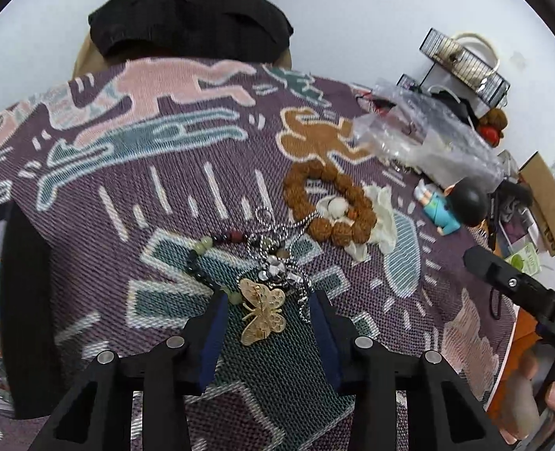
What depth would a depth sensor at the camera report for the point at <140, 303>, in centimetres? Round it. 13 centimetres
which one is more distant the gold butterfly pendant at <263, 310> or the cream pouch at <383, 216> the cream pouch
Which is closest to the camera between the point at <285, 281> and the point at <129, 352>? the point at <129, 352>
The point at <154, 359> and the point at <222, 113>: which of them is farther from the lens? the point at <222, 113>
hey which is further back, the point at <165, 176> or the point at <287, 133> the point at <287, 133>
